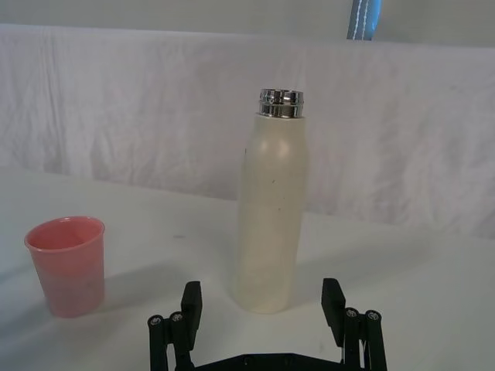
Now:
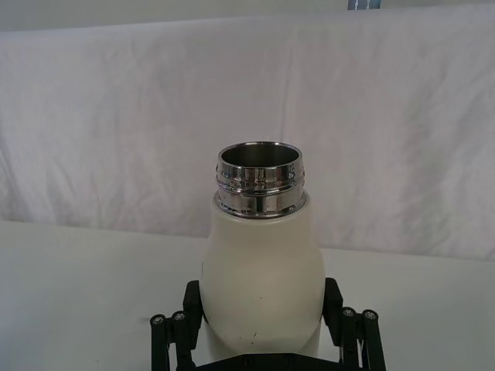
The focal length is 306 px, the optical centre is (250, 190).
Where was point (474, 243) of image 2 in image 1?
[427, 224]
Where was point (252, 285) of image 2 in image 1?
[278, 149]
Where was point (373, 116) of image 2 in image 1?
[357, 116]
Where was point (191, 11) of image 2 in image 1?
[223, 28]
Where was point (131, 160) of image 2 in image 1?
[166, 135]
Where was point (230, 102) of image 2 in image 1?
[252, 96]
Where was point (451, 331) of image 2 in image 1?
[395, 260]
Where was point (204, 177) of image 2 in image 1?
[223, 153]
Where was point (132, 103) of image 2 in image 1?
[175, 90]
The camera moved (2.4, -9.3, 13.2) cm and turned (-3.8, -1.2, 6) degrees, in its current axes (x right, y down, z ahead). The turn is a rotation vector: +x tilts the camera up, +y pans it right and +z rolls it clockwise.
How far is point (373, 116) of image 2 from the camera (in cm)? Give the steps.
In image 1: (357, 116)
Lens distortion: small
With the camera's turn undone = (357, 116) rotated by (3.8, 1.2, -6) degrees = (357, 82)
Disparity in y = 82 - 116 = -34 px
Pixels from centre = 82 - 190 = -108 px
Depth = (focal length * move down - pixels from centre * move ahead) / disparity = (306 * (-9.3) - (-108) * 13.2) / (-34) = (-2845.8 - (-1425.6)) / (-34) = -1420.2 / (-34) = 41.8 cm
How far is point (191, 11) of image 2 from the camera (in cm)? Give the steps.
In image 1: (223, 28)
Lens distortion: small
With the camera's turn undone = (223, 28) rotated by (3.8, 1.2, -6) degrees = (210, 5)
Disparity in x = 210 - 191 = 19 px
Pixels from centre = 210 - 250 = -40 px
Depth = (focal length * move right - pixels from centre * move ahead) / disparity = (306 * 2.4 - (-40) * 13.2) / 19 = (734.4 - (-528)) / 19 = 1262.4 / 19 = 66.4 cm
